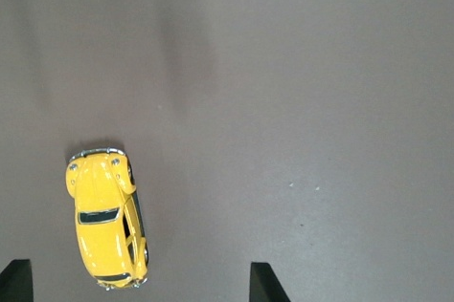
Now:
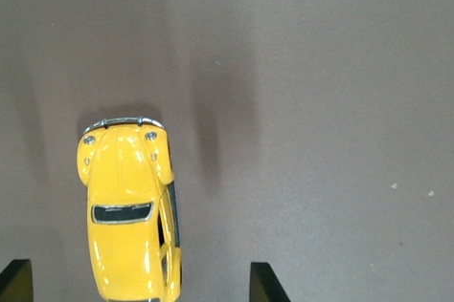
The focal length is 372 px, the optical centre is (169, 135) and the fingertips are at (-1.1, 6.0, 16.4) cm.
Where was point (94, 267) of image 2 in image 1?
[82, 254]
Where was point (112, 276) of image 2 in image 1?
[97, 261]
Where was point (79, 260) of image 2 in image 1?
[72, 248]
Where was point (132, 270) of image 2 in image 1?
[110, 256]
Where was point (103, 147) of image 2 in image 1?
[84, 171]
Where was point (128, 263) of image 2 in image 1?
[106, 250]
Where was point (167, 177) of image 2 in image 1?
[129, 189]
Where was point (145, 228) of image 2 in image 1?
[115, 225]
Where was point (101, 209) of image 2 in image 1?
[84, 214]
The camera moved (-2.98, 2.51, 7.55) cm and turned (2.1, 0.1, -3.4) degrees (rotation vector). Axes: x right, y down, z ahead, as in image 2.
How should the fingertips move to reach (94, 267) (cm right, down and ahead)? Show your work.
In image 1: (82, 254)
Lens distortion: small
With the camera's turn undone = (82, 254) rotated by (-2.1, -0.1, 3.4) degrees = (73, 264)
Parallax in x = 73 - 94 = -21 px
Pixels from centre = 73 - 169 = -96 px
Depth = (focal length · move right - pixels from centre · move ahead) / parallax = (372 · (-2.98) - (-96) · 7.55) / (-21) = (-1108.56 - (-724.8)) / (-21) = -383.76 / (-21) = 18.3 cm
Right of the camera = (x - centre x) · depth / focal length = (94 - 169) · 18.3 / 372 = -3.7 cm
Down from the camera = (y - centre y) · depth / focal length = (267 - 135) · 18.3 / 372 = 6.5 cm
From the fingertips = (right, down, depth) - fingertips = (-3.7, 6.5, 18.3) - (-1.1, 6.0, 16.4) = (-2.6, 0.5, 1.9) cm
Is that point where the fingertips would close? no
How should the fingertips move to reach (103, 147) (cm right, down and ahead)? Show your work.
In image 1: (84, 171)
Lens distortion: small
With the camera's turn undone = (84, 171) rotated by (-2.1, -0.1, 3.4) degrees = (81, 180)
Parallax in y = 180 - 147 = 33 px
Pixels from centre = 180 - 135 = 45 px
Depth = (focal length · move down - pixels from centre · move ahead) / parallax = (372 · 2.51 - 45 · 7.55) / 33 = (933.72 - 339.75) / 33 = 593.97 / 33 = 18.0 cm
Right of the camera = (x - centre x) · depth / focal length = (103 - 169) · 18.0 / 372 = -3.2 cm
Down from the camera = (y - centre y) · depth / focal length = (147 - 135) · 18.0 / 372 = 0.6 cm
From the fingertips = (right, down, depth) - fingertips = (-3.2, 0.6, 18.0) - (-1.1, 6.0, 16.4) = (-2.1, -5.4, 1.6) cm
Is that point where the fingertips would close? no
